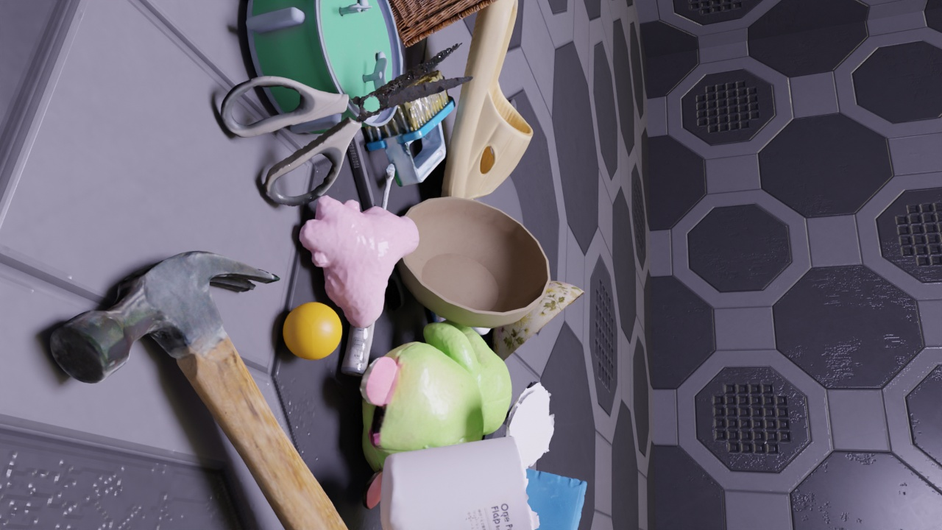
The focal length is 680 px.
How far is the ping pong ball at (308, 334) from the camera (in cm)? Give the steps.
Edge pixels: (282, 330), (342, 330)
Actual size across the view ~ 4.2 cm
Size in pixels = 342 - 282 = 60 px
Depth = focal length * actual size / size in pixels = 680 * 4.2 / 60 = 47.6 cm
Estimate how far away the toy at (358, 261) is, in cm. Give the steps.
Edge pixels: (408, 217), (351, 325)
Actual size across the view ~ 9.4 cm
Size in pixels = sqrt((408 - 351)**2 + (325 - 217)**2) = 122 px
Depth = focal length * actual size / size in pixels = 680 * 9.4 / 122 = 52.4 cm
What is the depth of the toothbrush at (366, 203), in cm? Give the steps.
Edge pixels: (353, 139), (397, 309)
Actual size across the view ~ 15.4 cm
Size in pixels = sqrt((397 - 353)**2 + (309 - 139)**2) = 176 px
Depth = focal length * actual size / size in pixels = 680 * 15.4 / 176 = 59.5 cm
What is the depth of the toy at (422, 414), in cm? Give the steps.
Edge pixels: (362, 450), (505, 362)
Actual size across the view ~ 14.8 cm
Size in pixels = sqrt((505 - 362)**2 + (450 - 362)**2) = 168 px
Depth = focal length * actual size / size in pixels = 680 * 14.8 / 168 = 59.9 cm
